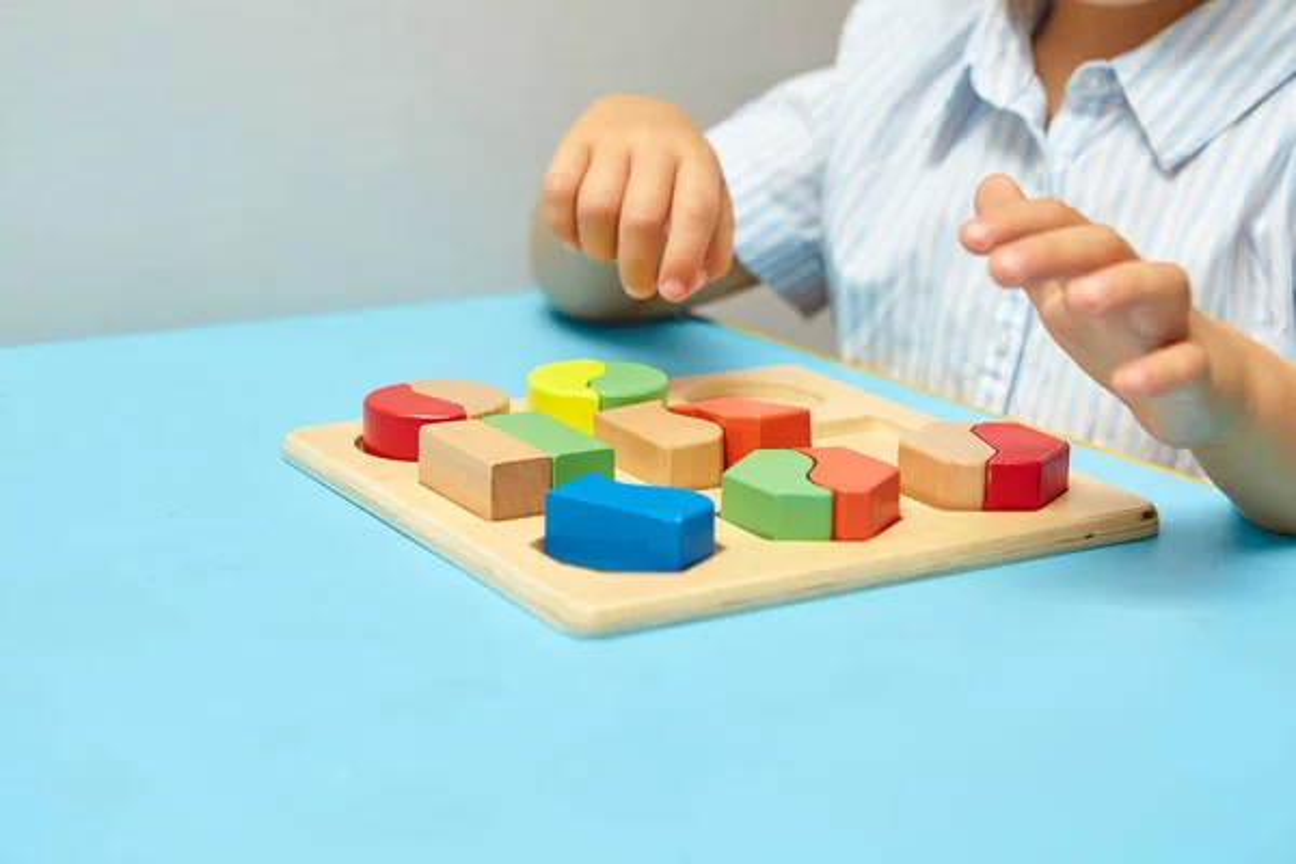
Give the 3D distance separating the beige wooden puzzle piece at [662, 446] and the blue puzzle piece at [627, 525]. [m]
Approximately 0.077 m.
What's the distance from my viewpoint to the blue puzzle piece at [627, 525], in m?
Roughly 0.715 m.
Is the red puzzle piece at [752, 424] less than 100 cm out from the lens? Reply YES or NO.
YES.
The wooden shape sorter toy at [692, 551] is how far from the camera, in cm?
About 72.1 cm.
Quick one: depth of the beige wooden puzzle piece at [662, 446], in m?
It's 0.787 m away.
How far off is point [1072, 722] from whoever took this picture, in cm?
65.4 cm.
